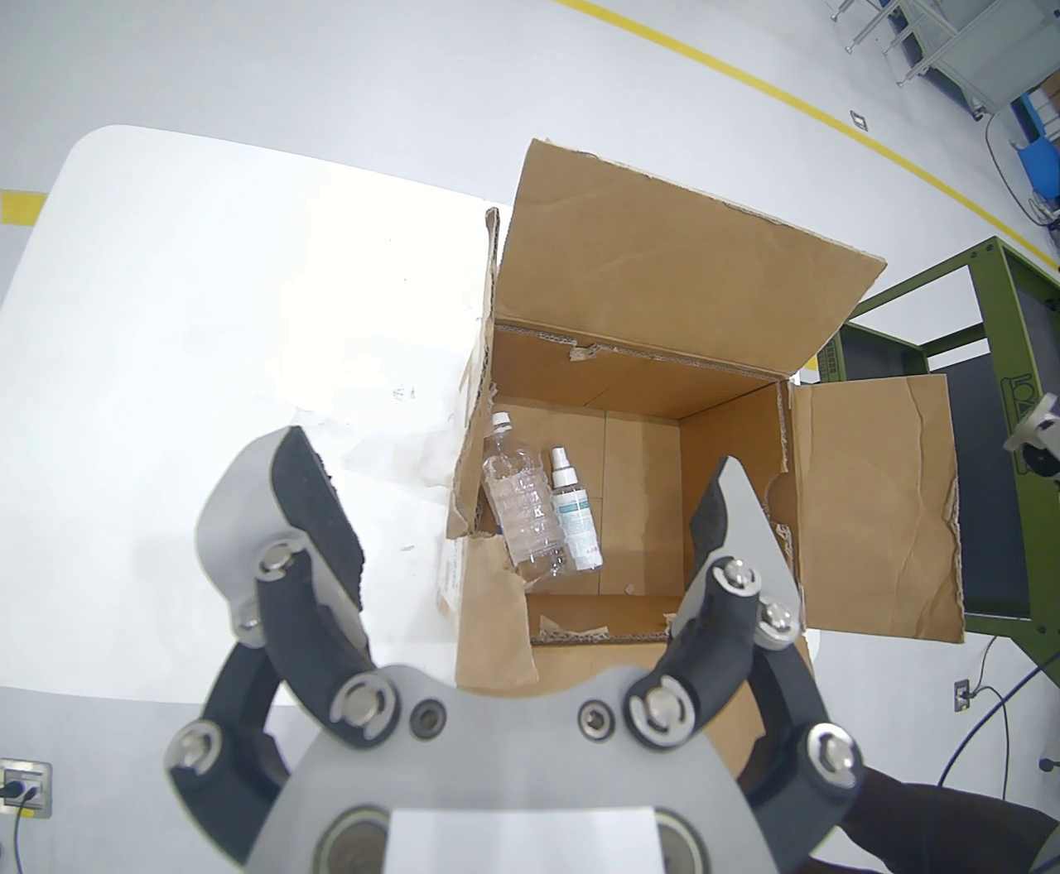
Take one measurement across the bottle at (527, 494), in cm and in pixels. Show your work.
Actual size ≈ 6.4 cm
Opposite edges: (491, 507), (548, 487)
Apparent size = √((548 - 491)² + (507 - 487)²) = 60 px
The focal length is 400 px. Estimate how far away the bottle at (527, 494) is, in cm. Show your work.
Depth = focal length · actual size / apparent size = 400 · 6.4 / 60 = 42.7 cm
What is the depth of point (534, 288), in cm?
29.4
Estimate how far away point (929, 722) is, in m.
1.322
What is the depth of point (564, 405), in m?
0.485
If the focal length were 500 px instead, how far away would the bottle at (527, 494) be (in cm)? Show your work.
Depth = focal length · actual size / apparent size = 500 · 6.4 / 60 = 53.3 cm
